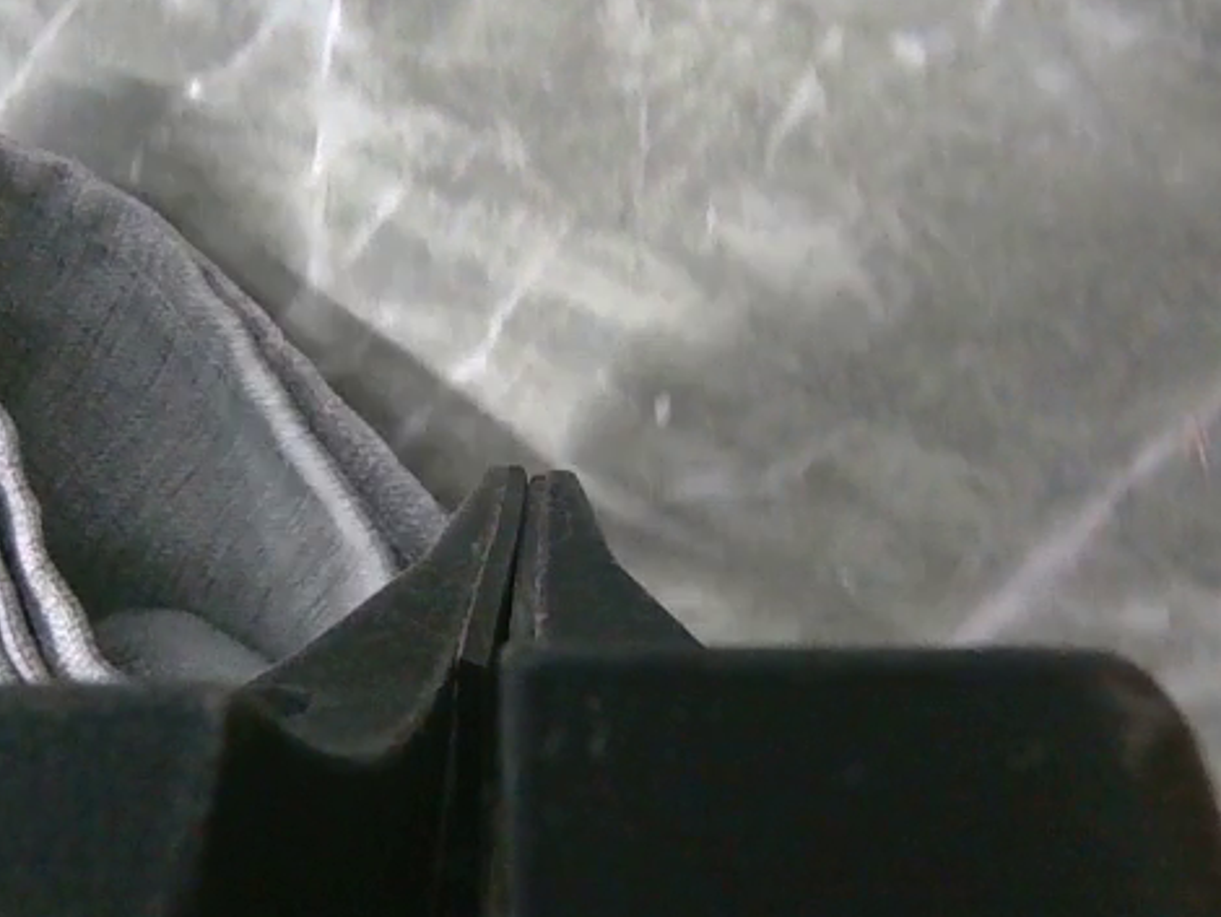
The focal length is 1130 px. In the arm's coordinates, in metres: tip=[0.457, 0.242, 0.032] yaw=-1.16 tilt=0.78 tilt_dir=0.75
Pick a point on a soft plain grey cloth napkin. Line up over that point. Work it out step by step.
Soft plain grey cloth napkin: at (16, 468)
Spot straight below the gripper: (572, 466)
Gap right in the image ≈ -0.072 m
Gap up in the image ≈ 0.001 m
Image right, in the arm's axes = (cos(yaw), sin(yaw)) = (cos(-1.16), sin(-1.16)) = (0.399, -0.917)
Image up, in the arm's axes = (-sin(yaw), cos(yaw)) = (0.917, 0.399)
Move = gap right * image right + gap up * image up = -0.072 * (0.399, -0.917) + 0.001 * (0.917, 0.399) = (-0.028, 0.066) m
Target = tip + move = (0.457, 0.242) + (-0.028, 0.066) = (0.429, 0.308) m
Length of the move = sqrt((-0.028)^2 + 0.066^2) = 0.072 m
Lined up before the move (within 0.02 m)? 0.072 >= 0.02, so no
